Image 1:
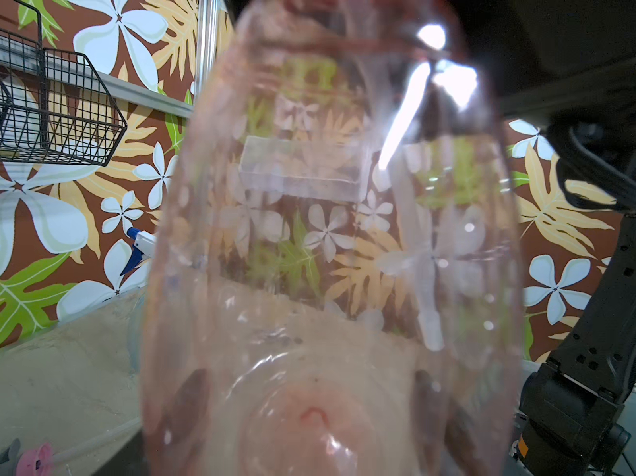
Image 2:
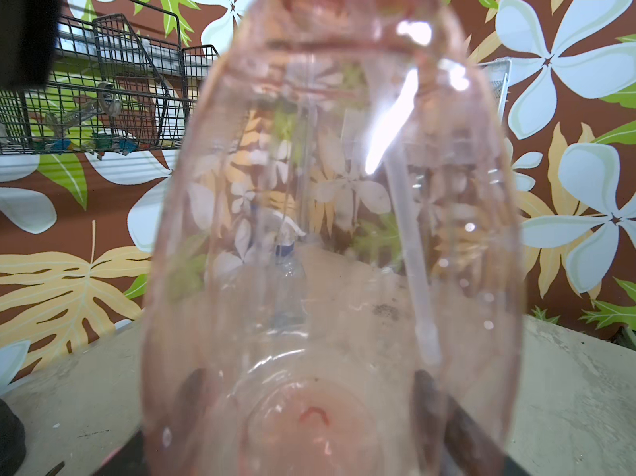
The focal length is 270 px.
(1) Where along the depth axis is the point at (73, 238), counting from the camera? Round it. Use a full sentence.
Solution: From the lens, the point at (73, 238) is about 0.38 meters away.
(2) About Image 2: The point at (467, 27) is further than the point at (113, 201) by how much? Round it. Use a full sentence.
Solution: The range offset of the point at (467, 27) beyond the point at (113, 201) is 0.09 meters.
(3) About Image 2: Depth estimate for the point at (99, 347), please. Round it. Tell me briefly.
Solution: The scene depth at the point at (99, 347) is 0.39 meters.
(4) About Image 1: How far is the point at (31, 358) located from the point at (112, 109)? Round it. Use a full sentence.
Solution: The point at (112, 109) lies at a distance from the point at (31, 358) of about 0.40 meters.
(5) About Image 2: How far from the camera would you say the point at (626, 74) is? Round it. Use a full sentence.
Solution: The point at (626, 74) lies at roughly 0.41 meters from the camera.
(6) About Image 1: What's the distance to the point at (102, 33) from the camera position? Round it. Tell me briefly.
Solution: The point at (102, 33) is at a depth of 0.44 meters.
